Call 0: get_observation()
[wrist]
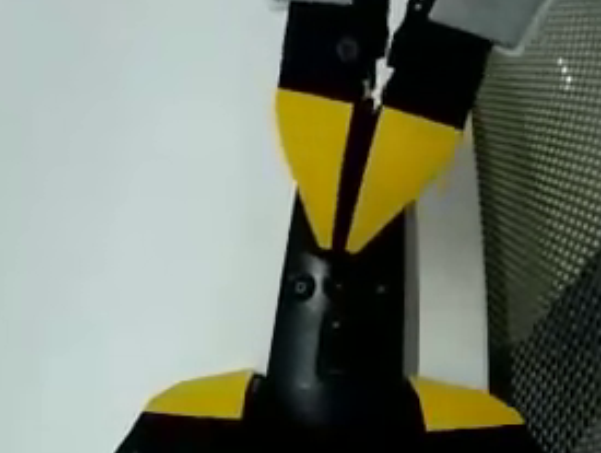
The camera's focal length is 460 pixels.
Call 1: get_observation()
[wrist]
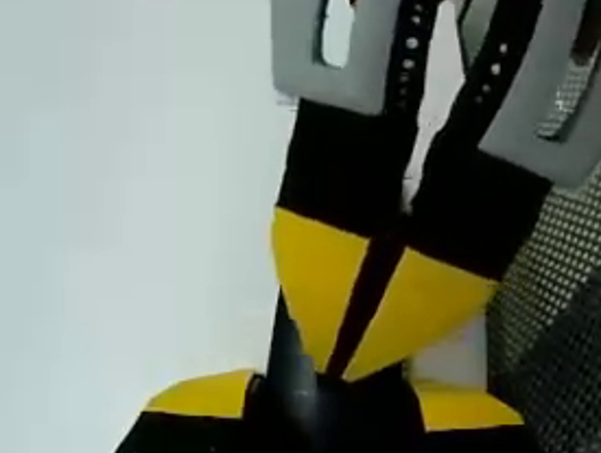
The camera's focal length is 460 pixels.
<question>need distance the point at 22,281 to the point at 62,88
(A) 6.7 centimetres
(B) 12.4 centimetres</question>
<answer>B</answer>
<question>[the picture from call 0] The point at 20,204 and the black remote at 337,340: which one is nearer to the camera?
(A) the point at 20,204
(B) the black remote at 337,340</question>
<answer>B</answer>
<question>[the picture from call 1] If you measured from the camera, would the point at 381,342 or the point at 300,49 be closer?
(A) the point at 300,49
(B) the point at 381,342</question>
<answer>A</answer>
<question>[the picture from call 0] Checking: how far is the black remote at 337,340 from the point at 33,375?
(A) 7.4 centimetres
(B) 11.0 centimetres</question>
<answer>B</answer>
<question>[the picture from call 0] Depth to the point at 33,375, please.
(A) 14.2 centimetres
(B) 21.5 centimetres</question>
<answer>A</answer>
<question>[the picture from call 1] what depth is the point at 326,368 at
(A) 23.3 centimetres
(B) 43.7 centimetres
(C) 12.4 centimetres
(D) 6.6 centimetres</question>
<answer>C</answer>
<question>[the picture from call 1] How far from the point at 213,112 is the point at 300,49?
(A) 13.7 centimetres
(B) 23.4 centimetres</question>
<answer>A</answer>
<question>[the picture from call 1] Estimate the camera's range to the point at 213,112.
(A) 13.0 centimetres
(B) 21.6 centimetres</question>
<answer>B</answer>
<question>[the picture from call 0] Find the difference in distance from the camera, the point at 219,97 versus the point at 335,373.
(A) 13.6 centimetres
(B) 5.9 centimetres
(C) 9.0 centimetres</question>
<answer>C</answer>
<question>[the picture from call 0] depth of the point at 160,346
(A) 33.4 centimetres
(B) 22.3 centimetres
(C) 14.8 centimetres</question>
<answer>C</answer>
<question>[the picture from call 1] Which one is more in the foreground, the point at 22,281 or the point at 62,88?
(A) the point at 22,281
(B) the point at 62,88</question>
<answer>A</answer>
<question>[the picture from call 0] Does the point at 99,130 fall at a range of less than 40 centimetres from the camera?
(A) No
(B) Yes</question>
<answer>B</answer>
